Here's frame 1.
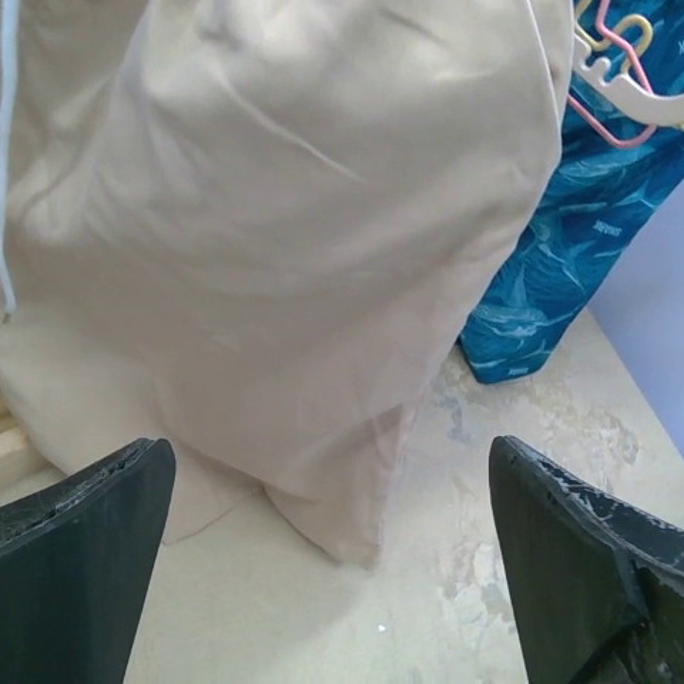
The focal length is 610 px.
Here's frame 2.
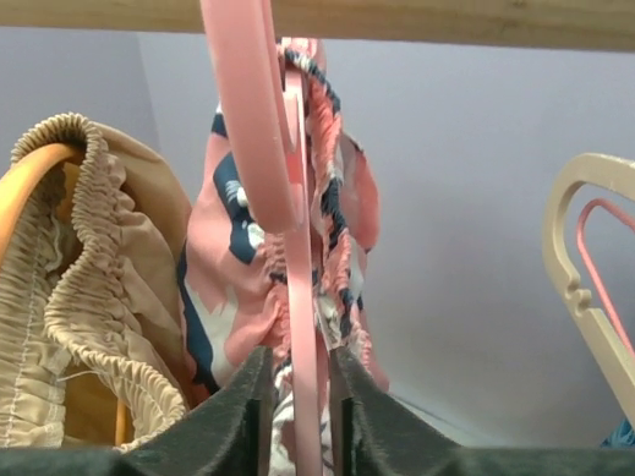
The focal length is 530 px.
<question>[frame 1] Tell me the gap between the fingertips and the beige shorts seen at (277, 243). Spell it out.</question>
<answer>twelve centimetres</answer>
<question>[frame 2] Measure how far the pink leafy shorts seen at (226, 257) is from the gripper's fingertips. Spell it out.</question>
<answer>five centimetres</answer>
